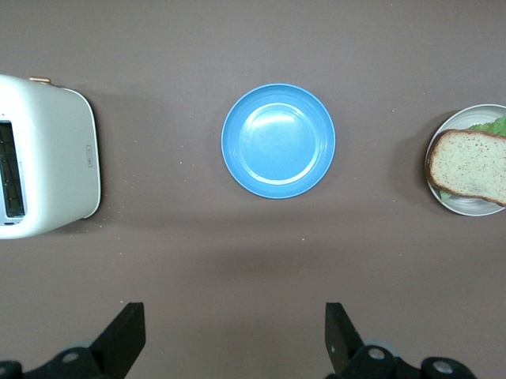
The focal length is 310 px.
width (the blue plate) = 199 mm
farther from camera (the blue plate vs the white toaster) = the blue plate
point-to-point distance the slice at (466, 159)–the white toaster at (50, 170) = 648 mm
